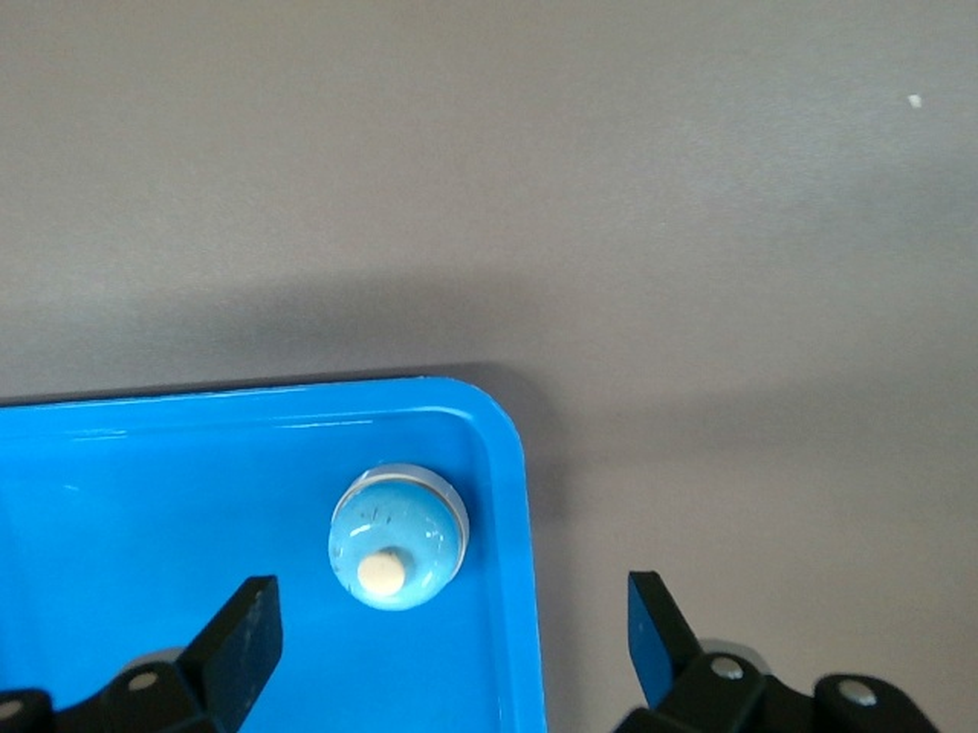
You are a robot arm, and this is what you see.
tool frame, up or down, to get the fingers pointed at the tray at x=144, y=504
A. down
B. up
A
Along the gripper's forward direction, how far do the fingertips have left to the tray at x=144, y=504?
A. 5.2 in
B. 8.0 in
A
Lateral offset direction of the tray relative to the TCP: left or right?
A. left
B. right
A
